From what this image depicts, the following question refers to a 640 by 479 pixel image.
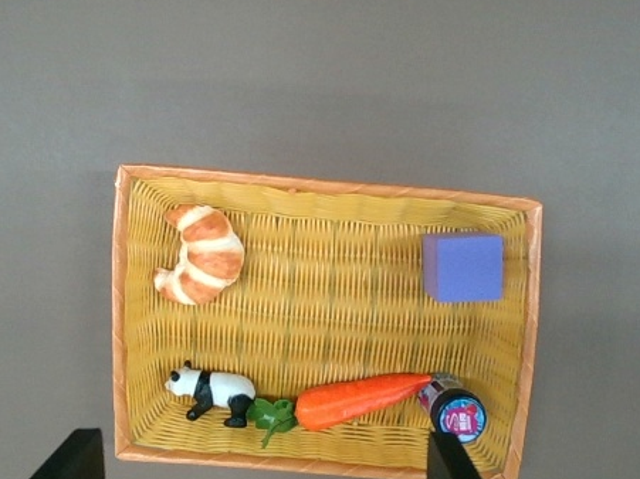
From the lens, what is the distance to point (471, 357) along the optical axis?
1.899 ft

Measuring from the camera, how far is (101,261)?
1.849 feet

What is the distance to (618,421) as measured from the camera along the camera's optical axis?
0.602 m

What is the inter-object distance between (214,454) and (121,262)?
0.673 ft

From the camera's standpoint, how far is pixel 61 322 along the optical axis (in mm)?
566

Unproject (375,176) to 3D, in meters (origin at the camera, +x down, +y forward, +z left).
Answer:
(-0.064, 0.570, -0.056)

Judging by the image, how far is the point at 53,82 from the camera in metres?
0.548

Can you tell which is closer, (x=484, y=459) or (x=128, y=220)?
(x=128, y=220)

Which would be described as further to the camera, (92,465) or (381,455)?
(381,455)

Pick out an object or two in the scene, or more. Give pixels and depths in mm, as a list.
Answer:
- tray [331,279]: 571 mm

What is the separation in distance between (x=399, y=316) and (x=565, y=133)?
25.4 cm

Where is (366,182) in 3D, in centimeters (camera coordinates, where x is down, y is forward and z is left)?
(-5.9, 57.0, -4.7)

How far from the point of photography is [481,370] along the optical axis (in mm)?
570

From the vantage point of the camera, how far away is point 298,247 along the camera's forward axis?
567 millimetres

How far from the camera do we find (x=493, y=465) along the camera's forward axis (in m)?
0.542

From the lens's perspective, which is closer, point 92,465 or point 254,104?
point 92,465

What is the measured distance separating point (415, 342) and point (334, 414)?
0.113m

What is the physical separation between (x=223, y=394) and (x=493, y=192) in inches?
13.57
